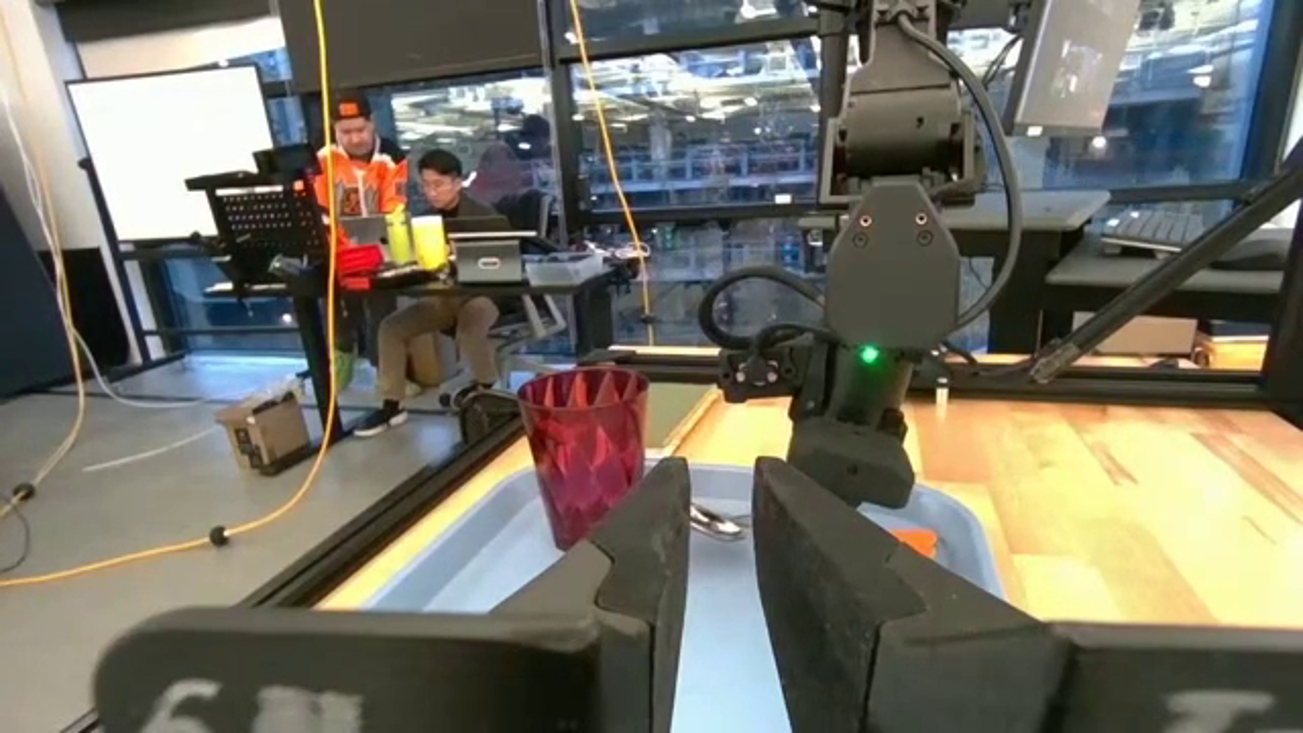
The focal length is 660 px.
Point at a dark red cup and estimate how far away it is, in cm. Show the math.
Pixel: (603, 471)
Edges: (537, 466), (642, 441)
Span in pixels = √((642 − 537)² + (466 − 441)²) = 108 px
Physical span ≈ 7.3 cm
Distance from the camera = focal length × physical span ÷ span in pixels = 660 × 7.3 ÷ 108 = 44.6 cm
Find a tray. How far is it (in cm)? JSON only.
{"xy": [491, 552], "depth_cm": 45.8}
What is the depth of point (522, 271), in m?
2.20
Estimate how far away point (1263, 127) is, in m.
3.04
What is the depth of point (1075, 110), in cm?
116.1
